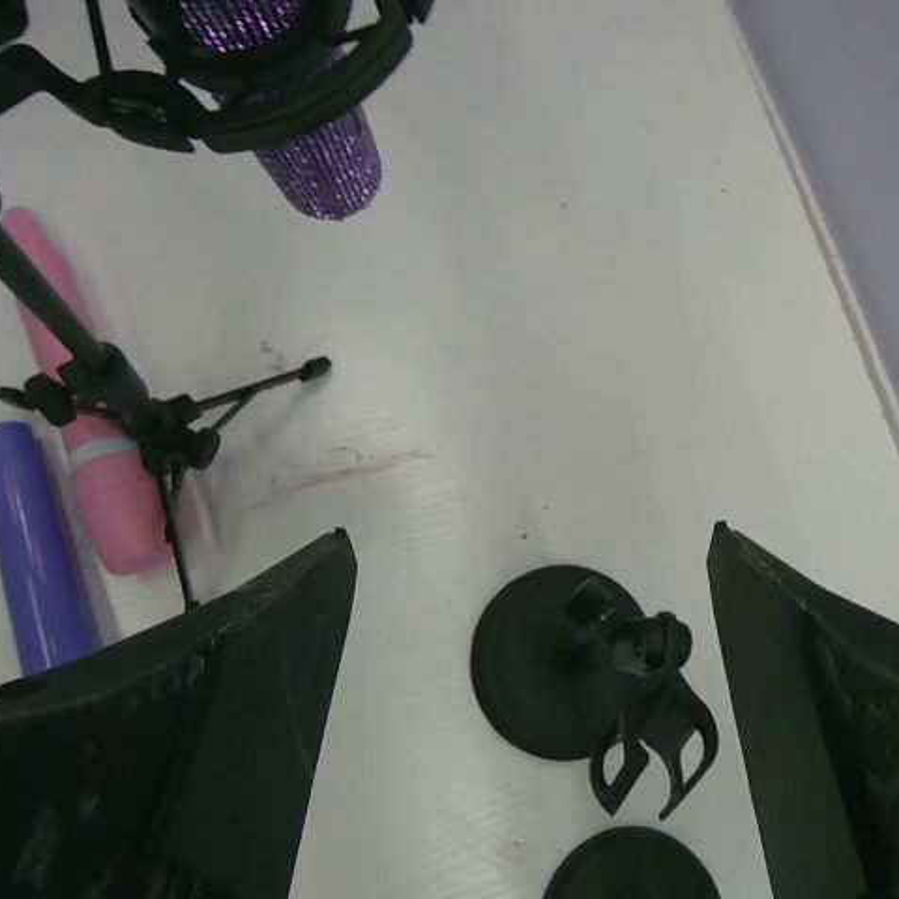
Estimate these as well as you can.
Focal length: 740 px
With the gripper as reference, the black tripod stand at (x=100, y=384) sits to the left.
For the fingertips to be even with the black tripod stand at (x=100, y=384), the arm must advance 16.1 cm.
